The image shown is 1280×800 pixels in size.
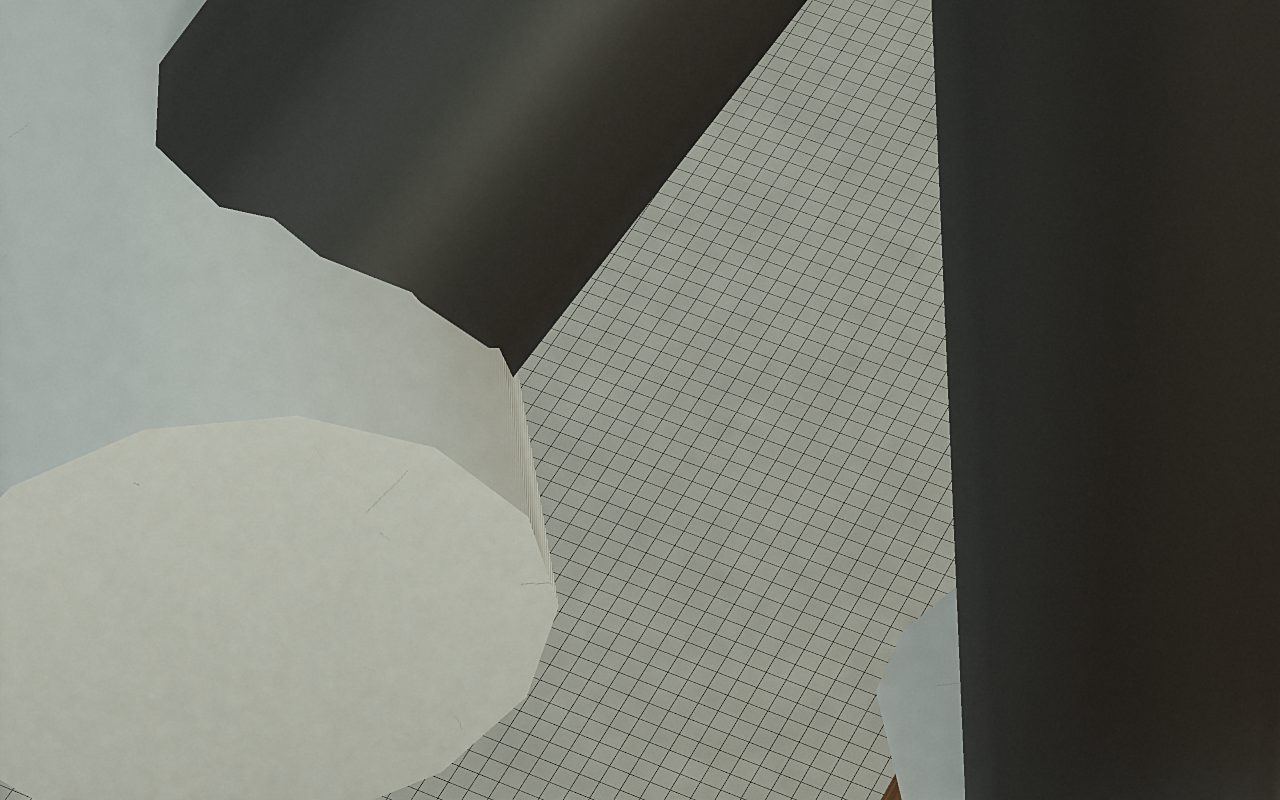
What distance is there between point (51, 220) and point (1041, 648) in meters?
0.28

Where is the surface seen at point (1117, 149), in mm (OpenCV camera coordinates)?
(83, -44, 699)

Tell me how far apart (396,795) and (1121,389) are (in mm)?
1151

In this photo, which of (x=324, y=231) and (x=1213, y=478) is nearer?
(x=324, y=231)

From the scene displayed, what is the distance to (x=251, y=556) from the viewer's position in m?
0.59

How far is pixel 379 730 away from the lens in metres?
0.62

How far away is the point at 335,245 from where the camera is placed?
595 mm

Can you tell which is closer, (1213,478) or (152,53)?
(152,53)

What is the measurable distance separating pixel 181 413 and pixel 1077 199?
204 mm

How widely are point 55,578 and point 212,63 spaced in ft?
0.27

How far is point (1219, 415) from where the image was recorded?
753mm

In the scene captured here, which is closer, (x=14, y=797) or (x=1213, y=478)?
(x=1213, y=478)

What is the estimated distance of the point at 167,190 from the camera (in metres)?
0.60

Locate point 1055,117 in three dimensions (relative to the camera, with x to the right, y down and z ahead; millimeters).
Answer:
(72, -49, 697)

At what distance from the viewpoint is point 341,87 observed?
0.59m

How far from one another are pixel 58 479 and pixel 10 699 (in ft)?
0.16

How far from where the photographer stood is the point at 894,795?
1064mm

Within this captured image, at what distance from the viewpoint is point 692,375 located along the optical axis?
204.8 cm

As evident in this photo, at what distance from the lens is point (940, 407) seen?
6.677ft

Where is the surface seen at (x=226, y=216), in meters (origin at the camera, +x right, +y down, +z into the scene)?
(-0.061, -0.027, 0.596)

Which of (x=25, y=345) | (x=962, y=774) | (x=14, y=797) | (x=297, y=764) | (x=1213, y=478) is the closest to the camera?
(x=25, y=345)

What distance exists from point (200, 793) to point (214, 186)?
0.10m

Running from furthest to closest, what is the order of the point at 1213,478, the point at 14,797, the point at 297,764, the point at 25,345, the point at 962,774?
the point at 14,797 > the point at 962,774 > the point at 1213,478 > the point at 297,764 > the point at 25,345
